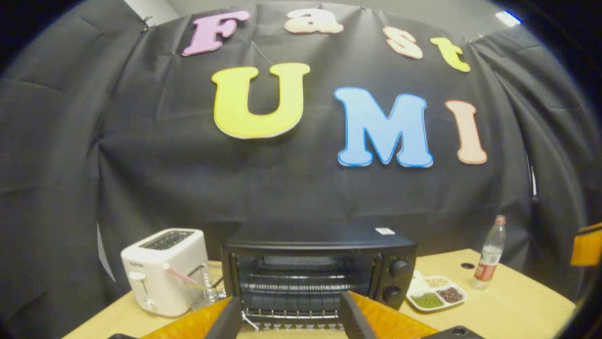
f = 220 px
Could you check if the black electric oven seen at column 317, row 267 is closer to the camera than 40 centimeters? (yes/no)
no
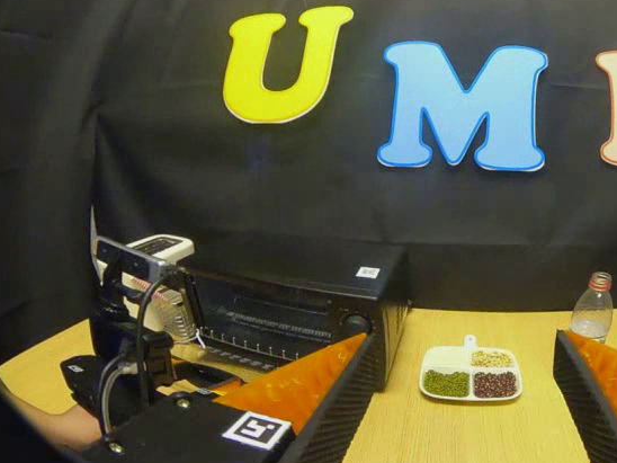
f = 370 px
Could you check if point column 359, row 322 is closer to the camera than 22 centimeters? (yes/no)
no
